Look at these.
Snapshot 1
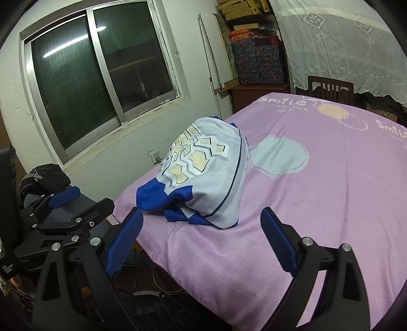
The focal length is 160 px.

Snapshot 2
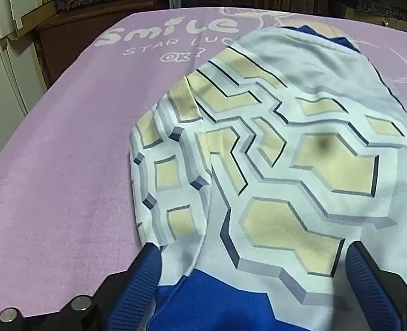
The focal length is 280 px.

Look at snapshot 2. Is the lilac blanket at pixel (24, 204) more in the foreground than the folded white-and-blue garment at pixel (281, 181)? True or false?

False.

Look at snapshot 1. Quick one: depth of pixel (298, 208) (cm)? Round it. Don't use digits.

Twenty-three centimetres.

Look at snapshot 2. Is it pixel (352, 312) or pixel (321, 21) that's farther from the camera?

Pixel (321, 21).

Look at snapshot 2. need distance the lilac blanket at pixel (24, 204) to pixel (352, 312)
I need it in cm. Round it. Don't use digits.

Twenty-three centimetres.

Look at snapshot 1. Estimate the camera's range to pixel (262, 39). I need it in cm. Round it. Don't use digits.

One hundred ten centimetres.

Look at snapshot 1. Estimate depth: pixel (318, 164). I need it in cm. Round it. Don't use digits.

Twenty-nine centimetres.

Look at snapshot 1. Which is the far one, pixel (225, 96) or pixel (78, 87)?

Pixel (225, 96).

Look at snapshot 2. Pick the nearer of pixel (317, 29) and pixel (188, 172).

Pixel (188, 172).

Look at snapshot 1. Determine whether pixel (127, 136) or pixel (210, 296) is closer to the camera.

Pixel (210, 296).

